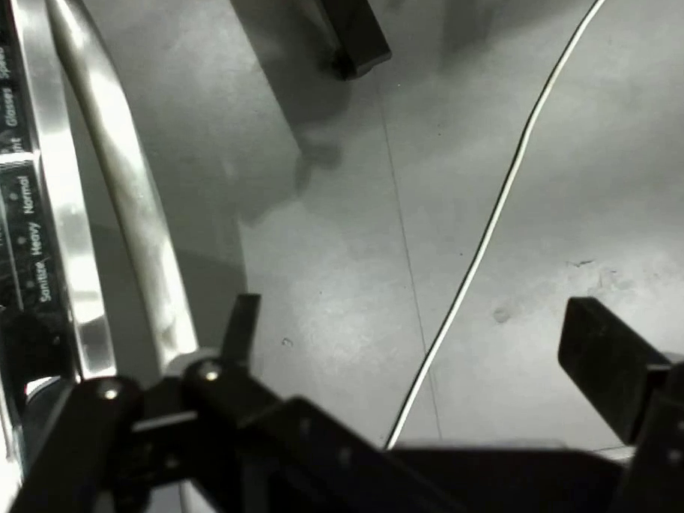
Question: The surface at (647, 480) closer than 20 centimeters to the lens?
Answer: Yes.

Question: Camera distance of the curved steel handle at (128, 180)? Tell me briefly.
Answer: Looks like 29.6 centimeters.

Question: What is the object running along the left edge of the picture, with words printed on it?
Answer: It is an appliance's dark control panel, with printed labels such as Normal, Heavy and Sanitize.

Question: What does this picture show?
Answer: It shows a gripper's black-and-white-looking view of a smooth floor with a pale cord lying on it, beside a shiny appliance.

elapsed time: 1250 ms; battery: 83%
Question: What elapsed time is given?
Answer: 1250 ms

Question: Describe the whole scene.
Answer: A camera looks down at a grey floor with a thin pale cord running across it and a dark post-like piece at the top. On the left is an appliance with a dark labelled panel and a shiny curved metal bar. Black gripper parts fill much of the bottom edge.

